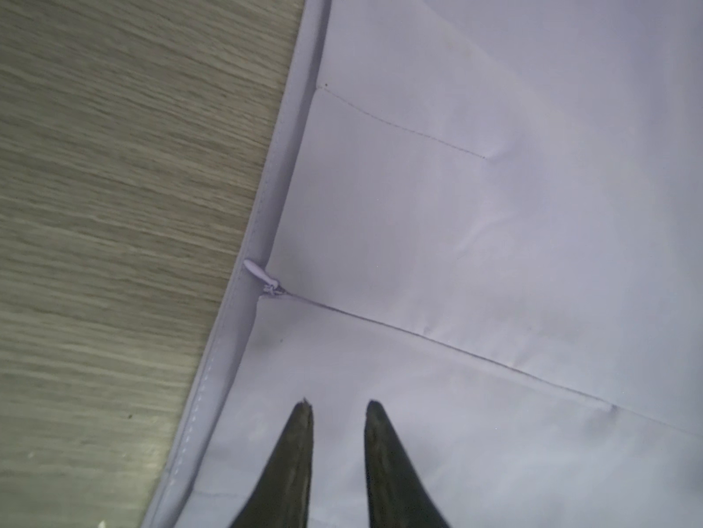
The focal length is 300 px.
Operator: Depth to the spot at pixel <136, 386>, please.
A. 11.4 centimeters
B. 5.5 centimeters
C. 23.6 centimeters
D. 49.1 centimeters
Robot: A
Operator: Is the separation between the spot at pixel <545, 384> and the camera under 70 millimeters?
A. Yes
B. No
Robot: B
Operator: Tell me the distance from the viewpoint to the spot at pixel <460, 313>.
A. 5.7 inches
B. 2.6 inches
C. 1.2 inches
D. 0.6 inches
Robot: A
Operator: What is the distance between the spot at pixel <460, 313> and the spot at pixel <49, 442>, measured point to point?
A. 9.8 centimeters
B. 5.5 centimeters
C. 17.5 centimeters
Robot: C
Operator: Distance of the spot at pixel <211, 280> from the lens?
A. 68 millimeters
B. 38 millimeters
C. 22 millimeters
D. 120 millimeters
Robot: D
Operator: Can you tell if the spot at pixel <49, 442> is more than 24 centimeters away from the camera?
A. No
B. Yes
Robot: A
